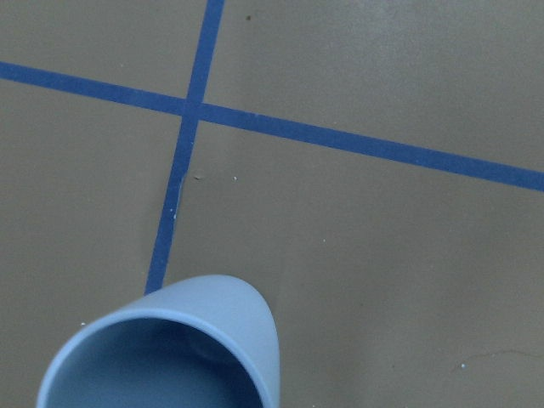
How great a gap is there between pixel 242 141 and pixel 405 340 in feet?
0.47

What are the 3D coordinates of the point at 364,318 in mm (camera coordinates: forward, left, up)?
(221, -52, -65)

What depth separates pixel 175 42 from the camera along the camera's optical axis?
0.734ft

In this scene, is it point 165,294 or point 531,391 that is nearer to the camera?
point 165,294

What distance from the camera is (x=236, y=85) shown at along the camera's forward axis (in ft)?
0.73

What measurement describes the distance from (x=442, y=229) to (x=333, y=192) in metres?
0.06

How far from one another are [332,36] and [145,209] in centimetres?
14.4

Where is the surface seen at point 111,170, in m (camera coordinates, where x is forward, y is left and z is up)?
(0.231, 0.094, 0.019)

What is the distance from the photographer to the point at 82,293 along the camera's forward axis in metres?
0.24

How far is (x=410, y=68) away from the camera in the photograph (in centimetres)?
21.3

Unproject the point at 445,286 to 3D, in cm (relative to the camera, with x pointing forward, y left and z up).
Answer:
(21.7, -9.6, -4.7)

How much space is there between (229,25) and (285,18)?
31mm

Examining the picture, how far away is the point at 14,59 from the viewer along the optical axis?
23.3 centimetres

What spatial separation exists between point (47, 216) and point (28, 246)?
0.074 ft

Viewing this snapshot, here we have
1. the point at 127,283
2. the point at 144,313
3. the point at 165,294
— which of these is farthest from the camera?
the point at 127,283

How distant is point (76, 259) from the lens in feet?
0.77

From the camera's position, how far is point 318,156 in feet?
0.72

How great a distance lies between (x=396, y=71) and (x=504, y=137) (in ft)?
0.22

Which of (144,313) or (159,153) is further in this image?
(159,153)

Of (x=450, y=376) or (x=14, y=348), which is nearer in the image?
(x=450, y=376)

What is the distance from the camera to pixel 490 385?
0.22 metres

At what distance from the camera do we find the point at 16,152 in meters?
0.23

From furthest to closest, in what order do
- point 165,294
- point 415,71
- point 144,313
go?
point 415,71
point 165,294
point 144,313
